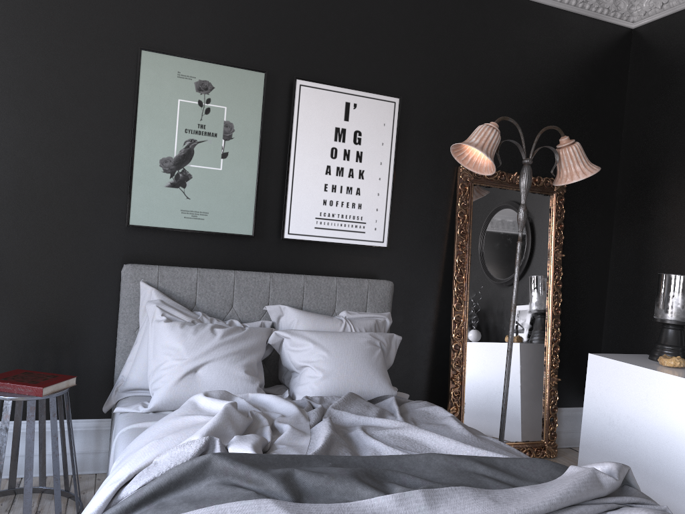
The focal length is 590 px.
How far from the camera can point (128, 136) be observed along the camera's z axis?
3.61 meters

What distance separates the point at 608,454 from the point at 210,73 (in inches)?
144

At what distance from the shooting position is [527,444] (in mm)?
4553

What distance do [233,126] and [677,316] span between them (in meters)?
3.28

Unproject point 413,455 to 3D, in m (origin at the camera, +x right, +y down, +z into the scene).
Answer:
(0.27, 0.70, 2.22)

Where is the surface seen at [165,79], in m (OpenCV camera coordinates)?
(-1.08, -1.15, 3.62)

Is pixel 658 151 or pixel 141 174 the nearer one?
pixel 141 174

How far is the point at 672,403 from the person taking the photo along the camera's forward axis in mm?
3653

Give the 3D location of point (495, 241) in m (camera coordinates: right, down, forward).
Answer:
(1.16, -0.20, 4.52)

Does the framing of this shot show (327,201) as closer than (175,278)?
No

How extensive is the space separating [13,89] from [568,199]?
4.01m

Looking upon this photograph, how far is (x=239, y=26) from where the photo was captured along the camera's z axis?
3806mm

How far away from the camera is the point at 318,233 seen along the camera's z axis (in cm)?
403

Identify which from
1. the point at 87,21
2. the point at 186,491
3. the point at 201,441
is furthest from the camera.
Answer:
the point at 87,21

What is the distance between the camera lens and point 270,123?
3918mm

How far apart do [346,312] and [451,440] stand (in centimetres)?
159

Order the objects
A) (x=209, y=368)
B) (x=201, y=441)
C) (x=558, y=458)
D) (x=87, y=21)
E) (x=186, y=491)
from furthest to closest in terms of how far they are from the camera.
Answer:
1. (x=558, y=458)
2. (x=87, y=21)
3. (x=209, y=368)
4. (x=201, y=441)
5. (x=186, y=491)

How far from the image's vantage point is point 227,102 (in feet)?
12.3

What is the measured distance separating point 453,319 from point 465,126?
1447mm

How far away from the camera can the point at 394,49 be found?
13.8ft

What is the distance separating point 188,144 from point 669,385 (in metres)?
3.34

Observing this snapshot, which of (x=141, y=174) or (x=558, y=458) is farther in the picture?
(x=558, y=458)

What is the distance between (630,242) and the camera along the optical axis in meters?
4.84
